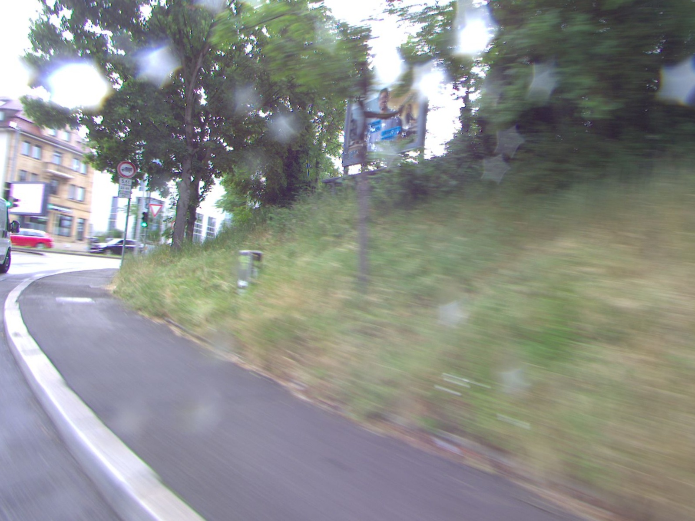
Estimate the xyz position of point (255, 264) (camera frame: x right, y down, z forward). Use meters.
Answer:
(-1.73, 0.08, 8.19)

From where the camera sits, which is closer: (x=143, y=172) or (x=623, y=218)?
(x=623, y=218)

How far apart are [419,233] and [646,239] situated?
152 inches

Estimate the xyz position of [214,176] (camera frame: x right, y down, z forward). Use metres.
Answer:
(-6.45, -3.96, 21.42)

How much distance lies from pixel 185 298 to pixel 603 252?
7128mm

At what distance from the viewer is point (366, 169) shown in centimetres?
644

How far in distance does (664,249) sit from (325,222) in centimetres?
711

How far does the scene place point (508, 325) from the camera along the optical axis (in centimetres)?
430

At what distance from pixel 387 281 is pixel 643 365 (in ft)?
12.0

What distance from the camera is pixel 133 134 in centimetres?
1559

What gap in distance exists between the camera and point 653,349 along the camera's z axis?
3465 millimetres

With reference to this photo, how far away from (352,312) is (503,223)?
315cm

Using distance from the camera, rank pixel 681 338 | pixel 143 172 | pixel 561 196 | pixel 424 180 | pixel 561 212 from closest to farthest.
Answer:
pixel 681 338 → pixel 561 212 → pixel 561 196 → pixel 424 180 → pixel 143 172

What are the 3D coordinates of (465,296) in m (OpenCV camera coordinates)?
(1.53, 0.45, 5.45)

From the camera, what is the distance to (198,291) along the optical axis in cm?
785

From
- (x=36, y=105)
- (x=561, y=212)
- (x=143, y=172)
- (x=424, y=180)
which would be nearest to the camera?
(x=561, y=212)

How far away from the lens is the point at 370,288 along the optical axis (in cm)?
647

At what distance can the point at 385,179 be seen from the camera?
1253cm

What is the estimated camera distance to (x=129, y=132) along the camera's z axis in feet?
51.0

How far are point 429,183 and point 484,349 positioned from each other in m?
7.13

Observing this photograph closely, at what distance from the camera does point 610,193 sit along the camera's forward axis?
6.38 meters

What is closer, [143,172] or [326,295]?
[326,295]

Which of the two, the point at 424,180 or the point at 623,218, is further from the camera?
the point at 424,180
